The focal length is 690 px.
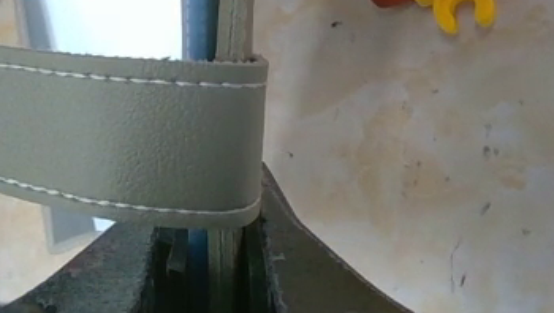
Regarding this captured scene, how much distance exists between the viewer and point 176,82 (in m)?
0.08

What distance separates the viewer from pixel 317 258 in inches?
3.71

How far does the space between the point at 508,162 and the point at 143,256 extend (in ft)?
0.51

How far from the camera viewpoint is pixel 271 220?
0.351ft

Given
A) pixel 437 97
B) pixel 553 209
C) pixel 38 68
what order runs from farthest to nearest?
pixel 437 97 > pixel 553 209 > pixel 38 68

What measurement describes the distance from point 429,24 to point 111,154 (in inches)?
6.98

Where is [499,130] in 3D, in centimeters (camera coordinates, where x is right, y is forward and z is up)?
(7.0, 22.2, 0.9)

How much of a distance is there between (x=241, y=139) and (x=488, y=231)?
0.15 meters

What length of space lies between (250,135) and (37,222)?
10.26 inches

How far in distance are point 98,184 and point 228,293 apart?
0.03 meters

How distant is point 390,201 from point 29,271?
0.582ft

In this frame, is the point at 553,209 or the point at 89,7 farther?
the point at 553,209

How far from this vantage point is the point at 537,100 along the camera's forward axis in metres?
0.22

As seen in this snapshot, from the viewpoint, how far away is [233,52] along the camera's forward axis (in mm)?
87

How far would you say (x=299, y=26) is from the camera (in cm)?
26.4

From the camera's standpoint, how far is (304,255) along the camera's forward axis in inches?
3.73

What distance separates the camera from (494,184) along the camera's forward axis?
0.724ft

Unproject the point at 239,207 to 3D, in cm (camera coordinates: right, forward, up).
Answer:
(-0.5, 8.9, -0.6)

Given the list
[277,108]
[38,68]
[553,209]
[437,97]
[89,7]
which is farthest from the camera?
[277,108]

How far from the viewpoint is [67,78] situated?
0.08m

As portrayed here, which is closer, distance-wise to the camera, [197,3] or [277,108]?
[197,3]

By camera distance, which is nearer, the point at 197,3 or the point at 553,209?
the point at 197,3

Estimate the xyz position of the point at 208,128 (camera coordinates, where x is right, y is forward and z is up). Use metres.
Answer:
(-0.008, 0.083, 0.003)
